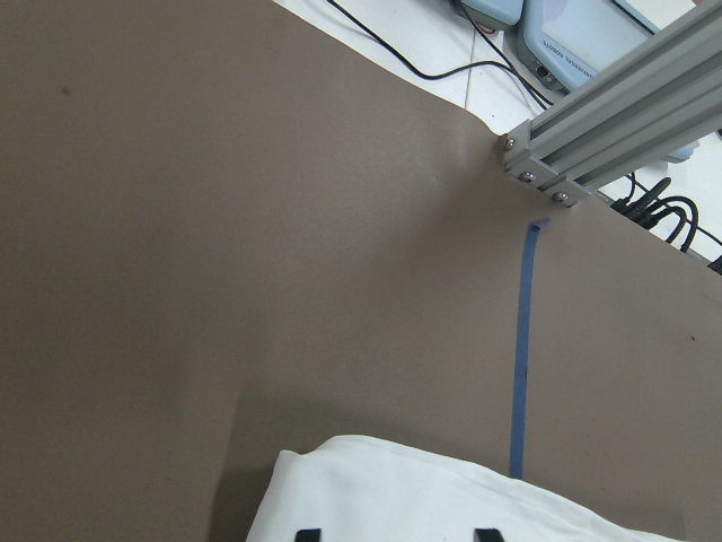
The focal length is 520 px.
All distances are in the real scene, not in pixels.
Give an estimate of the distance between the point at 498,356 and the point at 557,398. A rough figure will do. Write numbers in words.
Two inches

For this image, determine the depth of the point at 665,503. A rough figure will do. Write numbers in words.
Fourteen inches

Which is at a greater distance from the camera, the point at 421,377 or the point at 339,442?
The point at 421,377

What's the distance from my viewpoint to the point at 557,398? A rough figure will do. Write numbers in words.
Thirteen inches

